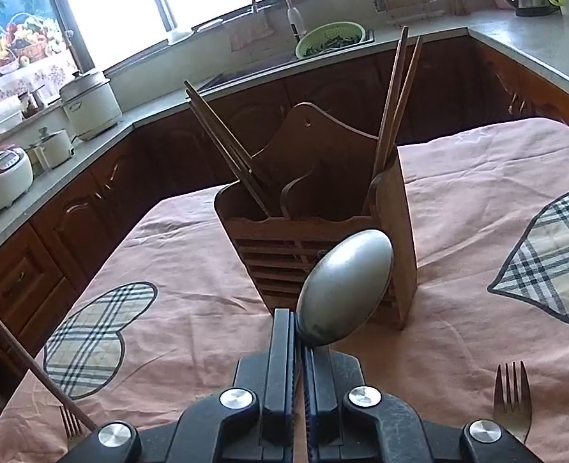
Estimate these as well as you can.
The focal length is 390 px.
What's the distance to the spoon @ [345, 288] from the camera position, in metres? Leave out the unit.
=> 0.10
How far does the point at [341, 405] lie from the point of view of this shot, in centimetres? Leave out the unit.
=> 8
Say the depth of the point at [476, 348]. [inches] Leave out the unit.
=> 11
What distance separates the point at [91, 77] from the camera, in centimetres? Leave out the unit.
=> 163
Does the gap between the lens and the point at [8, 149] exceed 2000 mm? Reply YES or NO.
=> NO
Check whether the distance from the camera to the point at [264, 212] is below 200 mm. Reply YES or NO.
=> NO
